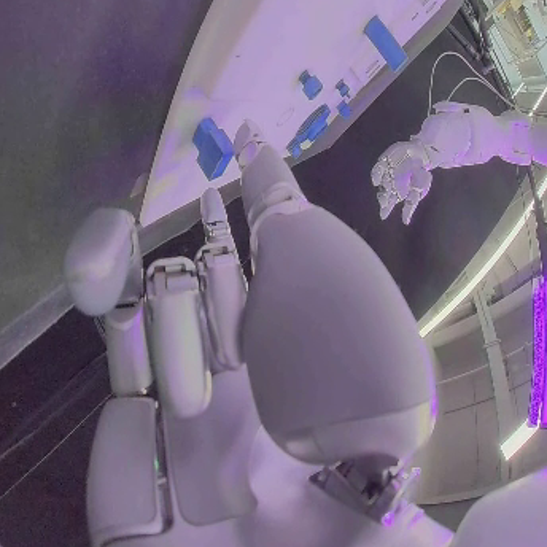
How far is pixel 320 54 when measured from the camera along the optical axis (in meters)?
0.112

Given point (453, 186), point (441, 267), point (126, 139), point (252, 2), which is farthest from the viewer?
point (441, 267)

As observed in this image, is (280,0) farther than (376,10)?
No

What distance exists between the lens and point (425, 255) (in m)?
1.098

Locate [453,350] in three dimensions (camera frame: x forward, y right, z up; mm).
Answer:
(2130, 2270, -866)

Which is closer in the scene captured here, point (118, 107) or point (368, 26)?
point (118, 107)

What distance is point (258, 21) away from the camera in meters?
0.058

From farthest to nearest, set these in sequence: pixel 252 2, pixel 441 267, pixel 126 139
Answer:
pixel 441 267, pixel 126 139, pixel 252 2

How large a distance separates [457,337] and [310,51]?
10.405ft

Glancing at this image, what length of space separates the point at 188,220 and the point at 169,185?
0.363 feet

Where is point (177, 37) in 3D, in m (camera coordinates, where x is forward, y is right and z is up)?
(0.057, -0.038, 0.072)

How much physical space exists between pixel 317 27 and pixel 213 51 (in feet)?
0.202

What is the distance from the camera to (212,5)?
0.177 feet

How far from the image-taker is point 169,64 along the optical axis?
6.6 cm

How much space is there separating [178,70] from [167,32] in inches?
0.80

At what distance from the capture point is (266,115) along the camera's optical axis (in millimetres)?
164

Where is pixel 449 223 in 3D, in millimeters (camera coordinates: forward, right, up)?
(1010, 1047, 203)

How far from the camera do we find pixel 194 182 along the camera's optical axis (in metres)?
0.175

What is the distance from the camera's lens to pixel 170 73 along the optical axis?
71mm

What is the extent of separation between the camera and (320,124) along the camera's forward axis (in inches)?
10.28

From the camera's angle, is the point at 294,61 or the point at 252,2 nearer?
the point at 252,2

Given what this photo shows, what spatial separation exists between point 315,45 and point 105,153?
12.8 cm
